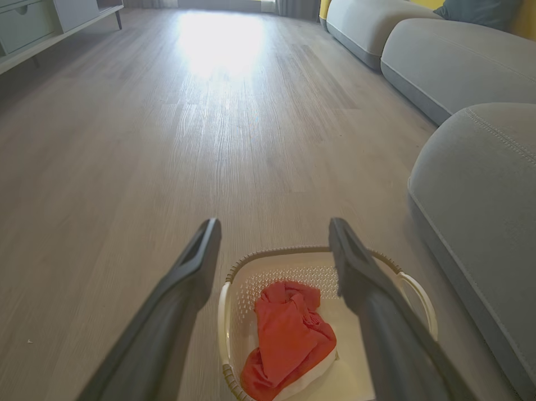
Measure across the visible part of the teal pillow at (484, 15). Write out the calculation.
Actual span ≈ 35.7 cm
Endpoints: (440, 15), (516, 15)
Span in pixels = 516 − 440 = 76 px
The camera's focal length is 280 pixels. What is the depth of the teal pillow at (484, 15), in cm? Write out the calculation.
Distance from the camera = focal length × actual span / span in pixels = 280 × 35.7 / 76 = 131.5 cm
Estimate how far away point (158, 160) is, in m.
0.844
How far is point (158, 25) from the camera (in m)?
2.077
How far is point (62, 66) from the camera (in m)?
1.340
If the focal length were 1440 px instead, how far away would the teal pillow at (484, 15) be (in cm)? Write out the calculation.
Distance from the camera = focal length × actual span / span in pixels = 1440 × 35.7 / 76 = 676.4 cm
